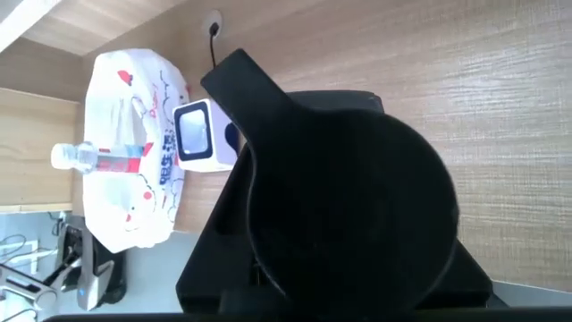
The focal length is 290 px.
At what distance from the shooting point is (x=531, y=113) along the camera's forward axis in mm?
282

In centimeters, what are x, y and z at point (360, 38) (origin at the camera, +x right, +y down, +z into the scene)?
(10.1, -16.5, 39.0)

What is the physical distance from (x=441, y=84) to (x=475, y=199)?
5.19 inches

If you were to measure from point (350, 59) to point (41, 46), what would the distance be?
0.835 meters

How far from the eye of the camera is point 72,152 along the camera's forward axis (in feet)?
1.443

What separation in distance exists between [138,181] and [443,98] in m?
0.463

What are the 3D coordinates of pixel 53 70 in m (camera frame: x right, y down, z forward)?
(-0.630, -0.246, 0.780)

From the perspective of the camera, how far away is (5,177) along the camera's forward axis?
72.6cm

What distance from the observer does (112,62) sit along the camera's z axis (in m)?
0.521

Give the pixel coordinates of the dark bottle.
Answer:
[348, 223]

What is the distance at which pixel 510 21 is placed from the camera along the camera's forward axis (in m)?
0.298

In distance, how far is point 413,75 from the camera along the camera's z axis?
347 mm

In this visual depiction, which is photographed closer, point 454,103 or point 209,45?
point 454,103

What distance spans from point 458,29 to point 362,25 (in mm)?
117

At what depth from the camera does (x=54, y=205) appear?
80.6cm

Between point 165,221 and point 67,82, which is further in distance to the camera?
point 67,82

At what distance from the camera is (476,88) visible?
0.309 metres
